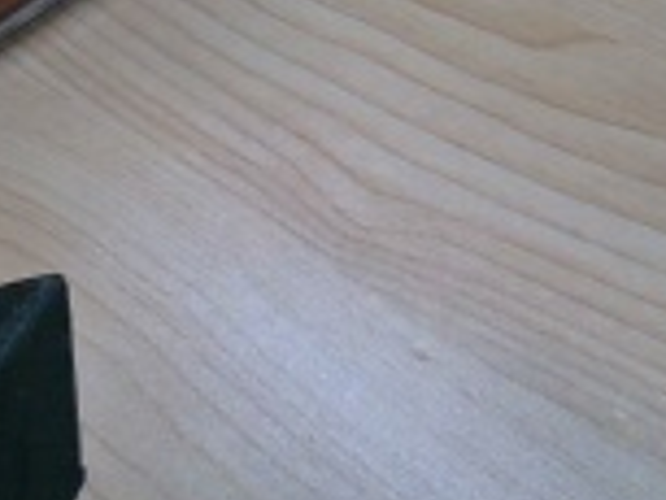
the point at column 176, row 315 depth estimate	6.2 in.
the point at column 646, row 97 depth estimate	7.6 in.
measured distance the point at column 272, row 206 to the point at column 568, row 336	2.2 in.
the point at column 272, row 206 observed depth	6.8 in.
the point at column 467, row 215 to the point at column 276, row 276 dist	1.5 in.
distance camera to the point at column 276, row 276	6.4 in.
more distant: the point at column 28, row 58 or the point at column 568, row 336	The point at column 28, row 58.
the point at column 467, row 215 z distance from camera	6.8 in.
